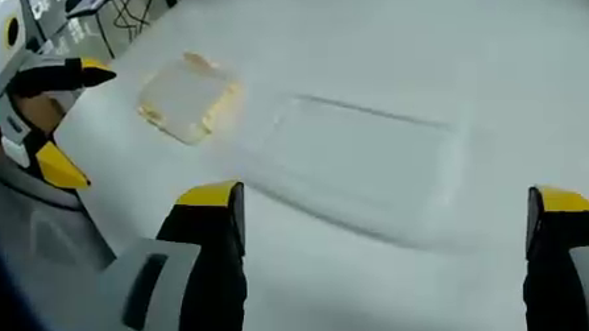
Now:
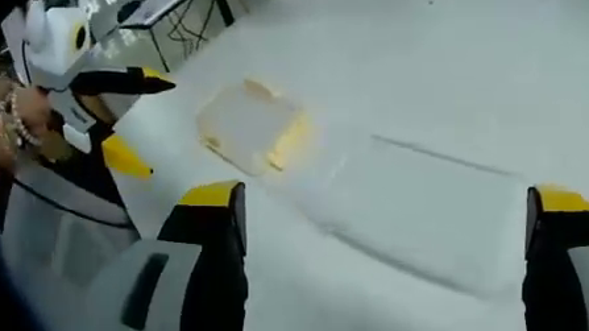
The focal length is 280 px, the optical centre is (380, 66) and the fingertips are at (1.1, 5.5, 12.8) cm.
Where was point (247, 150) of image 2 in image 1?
[185, 122]
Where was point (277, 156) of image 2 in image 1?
[209, 120]
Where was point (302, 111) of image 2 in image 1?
[236, 78]
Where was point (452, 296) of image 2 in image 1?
[391, 249]
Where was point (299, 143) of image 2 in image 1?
[233, 107]
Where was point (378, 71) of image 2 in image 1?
[315, 40]
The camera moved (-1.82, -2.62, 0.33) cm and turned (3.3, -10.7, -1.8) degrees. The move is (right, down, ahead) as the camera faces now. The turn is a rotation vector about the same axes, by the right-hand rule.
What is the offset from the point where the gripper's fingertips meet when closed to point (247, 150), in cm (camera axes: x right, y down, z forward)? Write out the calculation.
Same point in image 1: (185, 122)
Lens distortion: too large to triangulate
Estimated depth ≈ 29.2 cm
Right of the camera ≈ -15.8 cm
Down from the camera ≈ 10.0 cm
Offset = (right, down, depth) − fingertips = (-15.8, 10.0, 29.2) − (1.1, 5.5, 12.8) = (-16.9, 4.5, 16.4) cm
Would the fingertips close on that exact spot? no
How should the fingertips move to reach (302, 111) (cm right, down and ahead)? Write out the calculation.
Same point in image 1: (236, 78)
Lens distortion: large, but it has little effect on this depth
Without the rotation = (236, 78) rotated by (-3.3, 10.7, 1.8) degrees = (296, 89)
Shift in y = 89 − 111 = -22 px
Pixels from centre = 89 − 66 = 23 px
Depth = (focal length × move down − pixels from centre × move ahead) ÷ shift = (280 × (-2.62) − 23 × 0.33) ÷ (-22) = (-733.6 − 7.59) ÷ (-22) = -741.19 ÷ (-22) = 33.7 cm
Right of the camera ≈ -9.8 cm
Down from the camera ≈ 5.6 cm
Offset = (right, down, depth) − fingertips = (-9.8, 5.6, 33.7) − (1.1, 5.5, 12.8) = (-10.9, 0.1, 20.9) cm
Would the fingertips close on that exact spot? no
